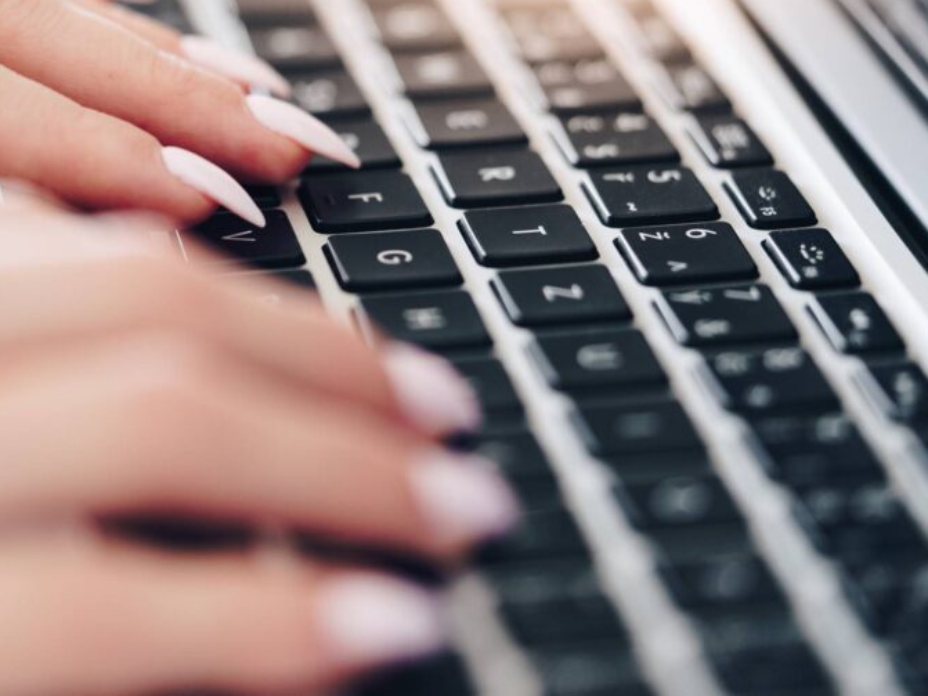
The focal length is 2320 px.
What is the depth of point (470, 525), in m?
0.22
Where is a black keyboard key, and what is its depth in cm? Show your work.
Pixel: (685, 255)
Endpoints: (616, 245), (751, 258)
Apparent span = √((751 − 616)² + (258 − 245)²) = 136 px
Physical span ≈ 1.5 cm
Depth = focal length × physical span ÷ apparent span = 2320 × 1.5 ÷ 136 = 25.6 cm
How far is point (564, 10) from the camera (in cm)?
30.5
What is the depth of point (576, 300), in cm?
24.9
